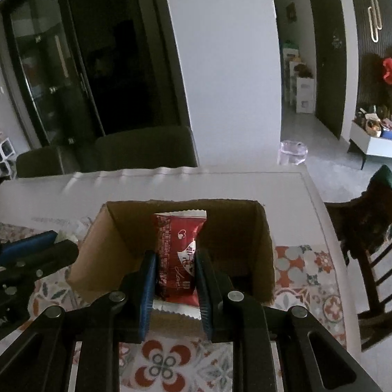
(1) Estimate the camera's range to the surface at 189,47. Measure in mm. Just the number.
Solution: 1023
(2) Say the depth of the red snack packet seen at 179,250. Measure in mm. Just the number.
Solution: 116
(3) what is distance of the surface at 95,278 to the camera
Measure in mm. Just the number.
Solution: 264
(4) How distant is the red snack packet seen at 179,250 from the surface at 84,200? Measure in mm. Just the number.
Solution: 577
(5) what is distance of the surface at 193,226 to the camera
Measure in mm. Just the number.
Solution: 124
